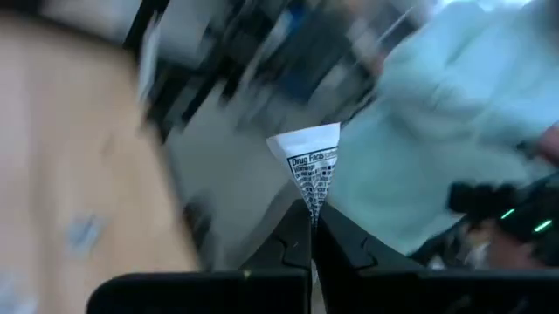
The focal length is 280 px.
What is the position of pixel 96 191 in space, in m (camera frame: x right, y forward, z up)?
(-0.263, 0.398, -0.045)

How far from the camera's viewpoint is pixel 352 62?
223.4 cm

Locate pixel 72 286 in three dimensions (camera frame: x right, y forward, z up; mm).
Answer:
(-234, 313, -142)

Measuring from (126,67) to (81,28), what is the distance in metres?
0.111

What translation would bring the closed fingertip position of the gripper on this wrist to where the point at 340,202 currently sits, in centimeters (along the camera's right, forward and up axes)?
(10.1, 43.0, -6.3)

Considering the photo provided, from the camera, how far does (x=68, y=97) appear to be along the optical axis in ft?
1.530

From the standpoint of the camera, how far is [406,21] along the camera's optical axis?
207.1 cm

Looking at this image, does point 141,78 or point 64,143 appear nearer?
point 64,143

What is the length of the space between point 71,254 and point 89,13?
1.703 feet

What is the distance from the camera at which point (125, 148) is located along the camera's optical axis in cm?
47.7

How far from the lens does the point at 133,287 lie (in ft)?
0.114

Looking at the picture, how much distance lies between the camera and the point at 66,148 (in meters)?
0.409

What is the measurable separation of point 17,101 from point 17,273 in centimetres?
25.8

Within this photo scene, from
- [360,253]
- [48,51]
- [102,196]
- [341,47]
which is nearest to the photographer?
[360,253]

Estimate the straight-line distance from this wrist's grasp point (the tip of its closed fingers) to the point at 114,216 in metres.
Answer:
0.380

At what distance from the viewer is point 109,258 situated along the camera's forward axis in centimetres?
35.5

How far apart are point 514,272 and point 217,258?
18.16 inches

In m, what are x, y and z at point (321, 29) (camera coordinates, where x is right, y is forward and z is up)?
(0.265, 1.867, 0.868)

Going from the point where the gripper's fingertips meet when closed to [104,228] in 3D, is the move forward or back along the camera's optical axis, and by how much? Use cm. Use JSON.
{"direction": "forward", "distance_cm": 26.5}

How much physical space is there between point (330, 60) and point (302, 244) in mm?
2094

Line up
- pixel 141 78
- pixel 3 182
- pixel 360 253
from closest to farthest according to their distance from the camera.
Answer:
pixel 360 253 → pixel 3 182 → pixel 141 78

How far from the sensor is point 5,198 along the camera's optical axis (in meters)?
0.324

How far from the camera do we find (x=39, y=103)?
426 mm

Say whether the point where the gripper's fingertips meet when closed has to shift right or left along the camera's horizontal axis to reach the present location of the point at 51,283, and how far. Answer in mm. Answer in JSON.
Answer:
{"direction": "left", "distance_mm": 260}

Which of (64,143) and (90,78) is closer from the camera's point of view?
(64,143)

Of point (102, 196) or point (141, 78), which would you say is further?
point (141, 78)

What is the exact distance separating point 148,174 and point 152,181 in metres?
0.015
